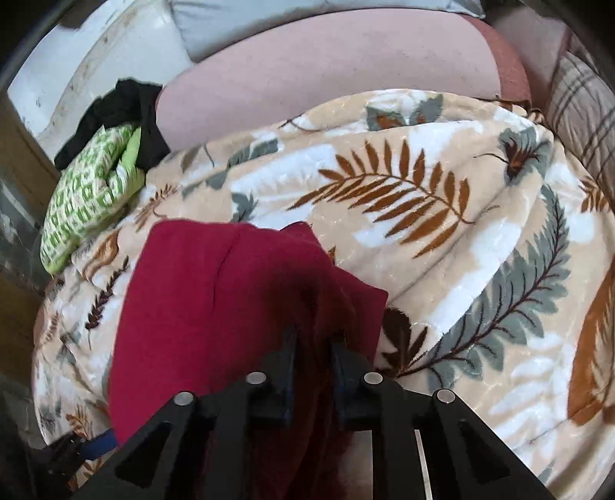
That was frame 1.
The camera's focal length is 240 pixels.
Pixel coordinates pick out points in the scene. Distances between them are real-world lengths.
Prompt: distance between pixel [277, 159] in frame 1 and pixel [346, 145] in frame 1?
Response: Close to 80 mm.

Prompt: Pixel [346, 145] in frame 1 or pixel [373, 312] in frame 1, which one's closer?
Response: Going with pixel [373, 312] in frame 1.

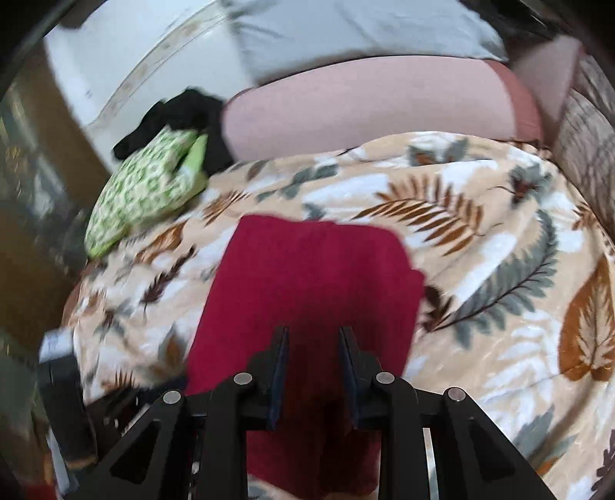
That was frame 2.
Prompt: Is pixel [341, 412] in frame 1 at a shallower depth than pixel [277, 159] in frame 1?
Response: Yes

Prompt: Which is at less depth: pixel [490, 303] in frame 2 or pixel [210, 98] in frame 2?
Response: Going with pixel [490, 303] in frame 2.

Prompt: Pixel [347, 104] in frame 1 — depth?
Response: About 262 mm.

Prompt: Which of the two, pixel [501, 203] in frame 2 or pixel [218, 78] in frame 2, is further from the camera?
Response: pixel [218, 78] in frame 2

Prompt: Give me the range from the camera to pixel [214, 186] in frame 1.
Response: Roughly 271 mm.

